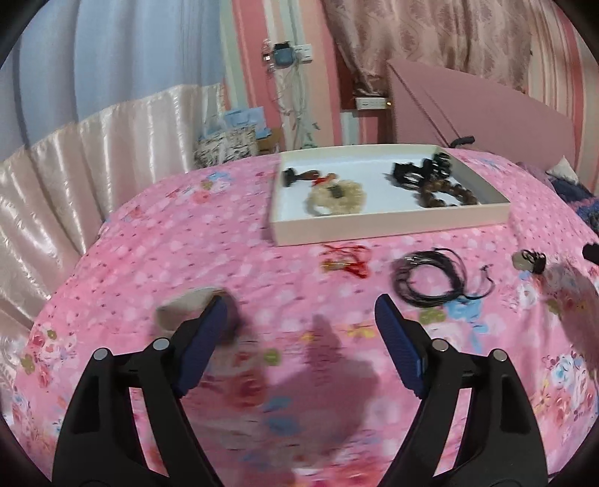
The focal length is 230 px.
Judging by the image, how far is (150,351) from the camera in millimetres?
62

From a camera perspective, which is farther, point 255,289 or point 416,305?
point 255,289

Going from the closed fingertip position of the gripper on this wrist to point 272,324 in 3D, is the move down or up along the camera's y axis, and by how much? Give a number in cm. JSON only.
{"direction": "down", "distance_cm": 3.4}

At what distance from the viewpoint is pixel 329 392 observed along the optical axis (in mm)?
126

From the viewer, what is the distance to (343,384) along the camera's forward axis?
0.129 metres

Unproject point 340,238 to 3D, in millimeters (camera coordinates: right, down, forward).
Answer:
(45, 0, 247)

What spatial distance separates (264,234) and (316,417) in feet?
0.683

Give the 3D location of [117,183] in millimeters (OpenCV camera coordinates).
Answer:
(-427, -129, 407)

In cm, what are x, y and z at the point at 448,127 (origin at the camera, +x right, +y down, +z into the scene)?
(73.8, -54.8, 87.4)

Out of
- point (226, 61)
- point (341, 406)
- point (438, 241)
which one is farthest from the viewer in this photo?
point (226, 61)

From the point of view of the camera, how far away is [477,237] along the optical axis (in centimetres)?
22.3

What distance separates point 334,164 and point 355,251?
0.242m

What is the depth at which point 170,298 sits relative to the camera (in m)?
0.205

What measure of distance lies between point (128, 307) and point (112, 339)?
4.2 centimetres

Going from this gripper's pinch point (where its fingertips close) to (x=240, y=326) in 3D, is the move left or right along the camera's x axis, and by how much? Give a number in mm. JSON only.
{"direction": "left", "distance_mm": 48}

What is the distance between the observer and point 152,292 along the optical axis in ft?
0.694

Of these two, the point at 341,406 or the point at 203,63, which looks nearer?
the point at 341,406

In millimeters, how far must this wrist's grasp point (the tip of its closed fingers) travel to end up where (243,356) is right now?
72

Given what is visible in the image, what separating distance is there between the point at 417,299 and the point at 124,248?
14.24 inches

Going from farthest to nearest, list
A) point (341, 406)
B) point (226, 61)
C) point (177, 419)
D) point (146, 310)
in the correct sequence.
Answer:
point (226, 61) → point (146, 310) → point (341, 406) → point (177, 419)

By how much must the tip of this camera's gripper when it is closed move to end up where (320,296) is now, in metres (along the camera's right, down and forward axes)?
(0.019, 0.015, 0.064)

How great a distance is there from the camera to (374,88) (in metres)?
0.919

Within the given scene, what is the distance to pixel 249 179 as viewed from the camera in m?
0.407

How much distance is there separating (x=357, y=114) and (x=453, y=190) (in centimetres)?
89.1

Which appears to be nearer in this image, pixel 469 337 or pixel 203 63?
pixel 469 337

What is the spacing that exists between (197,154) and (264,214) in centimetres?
54.7

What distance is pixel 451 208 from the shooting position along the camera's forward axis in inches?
8.71
